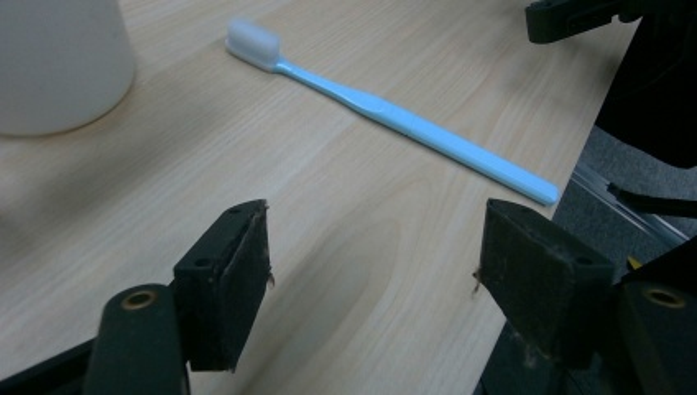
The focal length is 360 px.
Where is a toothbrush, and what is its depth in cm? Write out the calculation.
Location: (252, 43)
Edge pixels: (227, 31), (556, 196)
Size in pixels = sqrt((556 - 227)^2 + (196 - 31)^2) = 368 px
True size ≈ 18.7 cm
Distance = focal length * true size / size in pixels = 360 * 18.7 / 368 = 18.3 cm
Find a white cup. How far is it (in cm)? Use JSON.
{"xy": [66, 53], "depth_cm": 11.6}
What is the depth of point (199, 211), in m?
0.141
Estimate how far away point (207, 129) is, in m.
0.158
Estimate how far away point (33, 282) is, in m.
0.116
